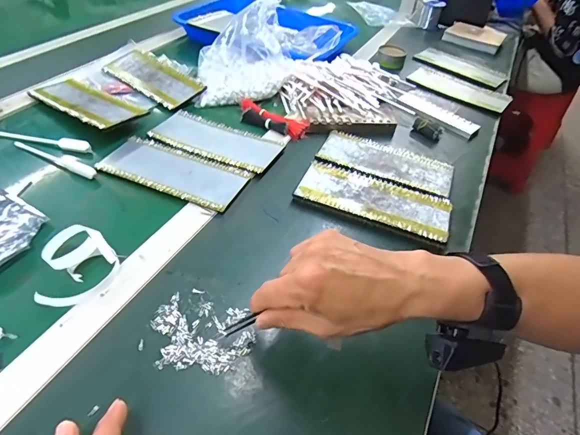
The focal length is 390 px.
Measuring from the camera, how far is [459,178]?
58.5 cm

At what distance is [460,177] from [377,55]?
40.3 centimetres

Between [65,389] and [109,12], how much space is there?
3.181ft

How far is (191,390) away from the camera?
0.339 meters

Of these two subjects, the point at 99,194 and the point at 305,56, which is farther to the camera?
the point at 305,56

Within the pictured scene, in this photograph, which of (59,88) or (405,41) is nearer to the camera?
(59,88)

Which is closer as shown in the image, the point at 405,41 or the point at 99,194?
the point at 99,194

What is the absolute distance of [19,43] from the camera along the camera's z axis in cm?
115.1

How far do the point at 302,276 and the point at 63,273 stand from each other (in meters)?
0.264

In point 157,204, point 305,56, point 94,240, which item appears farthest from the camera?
point 305,56

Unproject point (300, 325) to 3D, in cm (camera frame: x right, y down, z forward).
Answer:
(0.9, 9.1, 33.1)

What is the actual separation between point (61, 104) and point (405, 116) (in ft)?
1.845

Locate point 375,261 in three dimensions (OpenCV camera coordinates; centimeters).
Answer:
(6.9, 3.6, 31.9)

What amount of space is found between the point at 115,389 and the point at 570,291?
0.392 m

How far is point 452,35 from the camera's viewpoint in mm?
997

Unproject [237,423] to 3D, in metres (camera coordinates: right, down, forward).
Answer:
(-0.043, 0.170, 0.324)

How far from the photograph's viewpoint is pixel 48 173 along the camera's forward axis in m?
0.522

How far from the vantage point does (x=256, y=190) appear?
1.753ft

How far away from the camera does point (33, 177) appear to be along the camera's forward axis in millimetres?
514

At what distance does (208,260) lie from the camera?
442 millimetres

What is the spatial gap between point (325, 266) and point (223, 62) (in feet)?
1.802

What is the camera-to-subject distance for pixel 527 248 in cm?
162.1

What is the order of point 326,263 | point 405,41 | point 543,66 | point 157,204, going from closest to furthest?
point 326,263 < point 157,204 < point 405,41 < point 543,66
